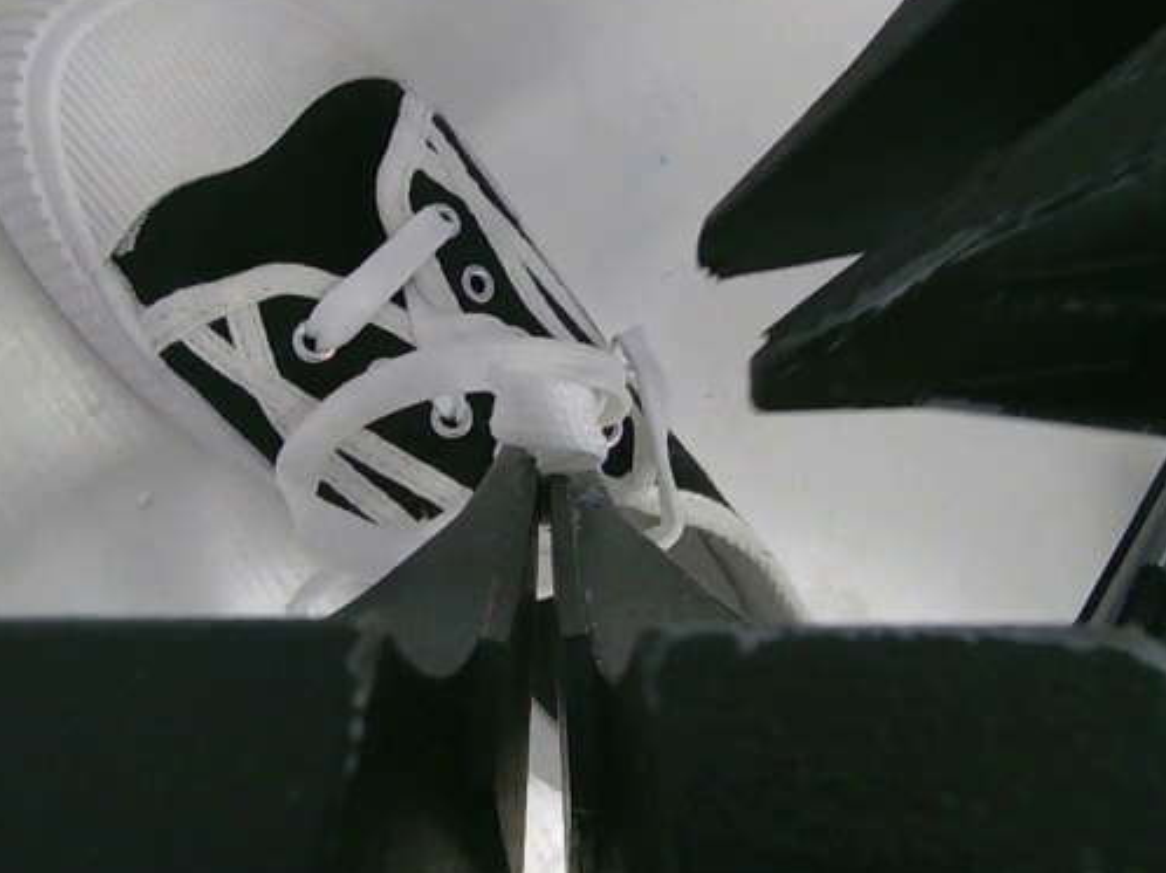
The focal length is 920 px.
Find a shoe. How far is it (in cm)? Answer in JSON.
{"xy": [263, 230], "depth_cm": 18.1}
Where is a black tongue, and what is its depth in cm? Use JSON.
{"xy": [300, 202], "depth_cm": 18.7}
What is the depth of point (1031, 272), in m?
0.13
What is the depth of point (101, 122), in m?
0.17
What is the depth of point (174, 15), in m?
0.18
